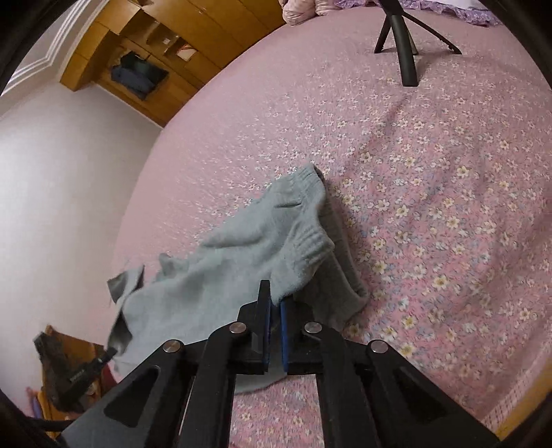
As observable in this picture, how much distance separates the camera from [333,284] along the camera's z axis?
0.457 ft

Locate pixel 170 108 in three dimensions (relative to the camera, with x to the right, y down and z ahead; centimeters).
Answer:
(-173.6, -203.3, 280.3)

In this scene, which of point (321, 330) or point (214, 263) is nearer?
point (321, 330)

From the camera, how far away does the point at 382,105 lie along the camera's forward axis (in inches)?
7.34

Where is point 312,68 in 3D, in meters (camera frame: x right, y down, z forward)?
(0.073, -0.319, 0.323)

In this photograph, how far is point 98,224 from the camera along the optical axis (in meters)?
1.582

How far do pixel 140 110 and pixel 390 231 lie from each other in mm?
4069

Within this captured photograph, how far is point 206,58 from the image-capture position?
2.004 meters

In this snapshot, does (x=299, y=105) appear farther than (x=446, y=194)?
Yes

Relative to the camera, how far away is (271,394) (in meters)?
0.142

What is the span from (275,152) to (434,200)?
20.3 centimetres

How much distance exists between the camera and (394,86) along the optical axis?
0.605 ft

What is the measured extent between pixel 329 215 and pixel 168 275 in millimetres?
265

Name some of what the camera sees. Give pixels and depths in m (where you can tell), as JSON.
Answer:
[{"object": "pants", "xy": [220, 275], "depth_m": 0.231}, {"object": "ribbed waistband", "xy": [310, 237], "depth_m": 0.139}, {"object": "bedspread", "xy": [431, 206], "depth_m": 0.125}, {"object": "black tripod", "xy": [403, 45]}]

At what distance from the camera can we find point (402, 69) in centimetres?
16.3

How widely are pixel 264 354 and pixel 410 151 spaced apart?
0.187m

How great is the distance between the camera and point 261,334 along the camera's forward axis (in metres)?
0.077

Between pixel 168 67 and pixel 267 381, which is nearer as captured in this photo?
pixel 267 381
